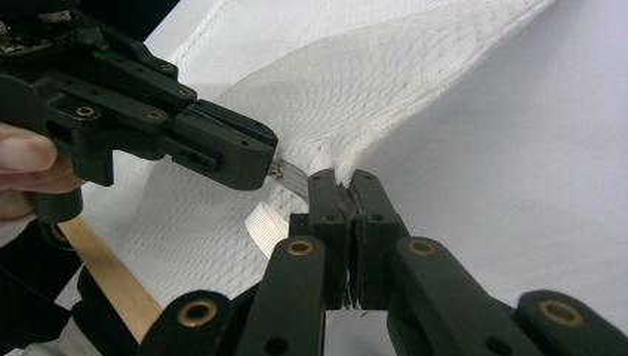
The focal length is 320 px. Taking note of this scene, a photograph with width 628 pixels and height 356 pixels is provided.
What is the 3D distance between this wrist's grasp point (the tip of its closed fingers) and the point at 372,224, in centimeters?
3.7

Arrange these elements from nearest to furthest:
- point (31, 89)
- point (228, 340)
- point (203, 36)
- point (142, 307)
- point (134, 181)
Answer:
point (228, 340) < point (31, 89) < point (142, 307) < point (134, 181) < point (203, 36)

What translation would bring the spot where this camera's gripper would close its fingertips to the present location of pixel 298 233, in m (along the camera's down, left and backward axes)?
(0.008, 0.013, 0.027)

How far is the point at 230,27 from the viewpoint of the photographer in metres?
0.364

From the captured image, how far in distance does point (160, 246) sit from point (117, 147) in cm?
12.1

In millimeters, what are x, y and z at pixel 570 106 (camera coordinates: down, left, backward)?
(-31, -112, -139)

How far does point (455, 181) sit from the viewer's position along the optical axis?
5.80 inches

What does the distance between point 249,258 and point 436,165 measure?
111 mm

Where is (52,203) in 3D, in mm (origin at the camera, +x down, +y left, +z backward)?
(15, 149, -182)

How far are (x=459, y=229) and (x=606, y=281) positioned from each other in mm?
48

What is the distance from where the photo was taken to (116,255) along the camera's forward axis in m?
0.252

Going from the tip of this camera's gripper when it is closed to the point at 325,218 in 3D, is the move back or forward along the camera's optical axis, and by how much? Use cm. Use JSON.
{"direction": "back", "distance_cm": 3.3}

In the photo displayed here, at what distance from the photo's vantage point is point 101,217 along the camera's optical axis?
29.0 cm

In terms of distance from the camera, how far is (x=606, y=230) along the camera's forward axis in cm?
11.3

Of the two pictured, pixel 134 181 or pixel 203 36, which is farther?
pixel 203 36

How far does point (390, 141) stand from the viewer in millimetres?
177

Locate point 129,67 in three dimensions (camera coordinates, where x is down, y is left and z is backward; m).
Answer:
(-0.048, 0.081, -0.141)

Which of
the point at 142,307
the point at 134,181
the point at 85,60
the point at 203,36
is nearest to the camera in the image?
the point at 85,60

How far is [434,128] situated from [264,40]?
0.691 ft

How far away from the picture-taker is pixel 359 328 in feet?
0.449

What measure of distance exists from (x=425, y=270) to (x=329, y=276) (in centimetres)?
2.5

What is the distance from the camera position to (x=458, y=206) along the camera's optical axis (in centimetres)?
14.1

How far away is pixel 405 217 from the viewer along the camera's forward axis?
151 millimetres

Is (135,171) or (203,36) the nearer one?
(135,171)

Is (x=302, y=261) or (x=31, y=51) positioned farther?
(x=31, y=51)

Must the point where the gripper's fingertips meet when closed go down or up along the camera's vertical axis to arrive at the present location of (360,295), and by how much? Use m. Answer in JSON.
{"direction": "down", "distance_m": 0.022}

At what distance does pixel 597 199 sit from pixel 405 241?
9.7cm
